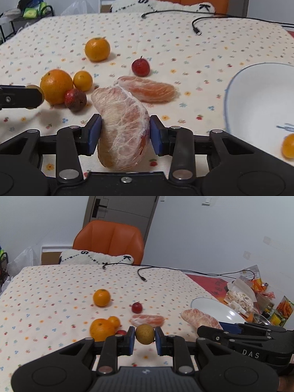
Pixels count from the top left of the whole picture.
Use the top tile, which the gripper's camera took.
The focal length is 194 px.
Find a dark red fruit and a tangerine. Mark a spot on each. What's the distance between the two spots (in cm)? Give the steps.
Dark red fruit: at (75, 100), depth ~ 20.2 cm
Tangerine: at (97, 49), depth ~ 28.6 cm
Difference across the image ~ 6.5 cm
Depth difference = 28.6 - 20.2 = 8.4 cm
Total distance = sqrt(difference across the image**2 + depth difference**2) = sqrt(6.5**2 + 8.4**2) = 10.6 cm
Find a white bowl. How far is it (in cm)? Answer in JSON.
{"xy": [250, 88], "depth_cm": 18.5}
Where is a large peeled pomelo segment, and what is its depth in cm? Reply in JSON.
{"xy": [122, 129], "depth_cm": 12.5}
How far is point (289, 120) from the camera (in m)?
0.159
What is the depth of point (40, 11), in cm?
163.9
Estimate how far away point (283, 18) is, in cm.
91.7
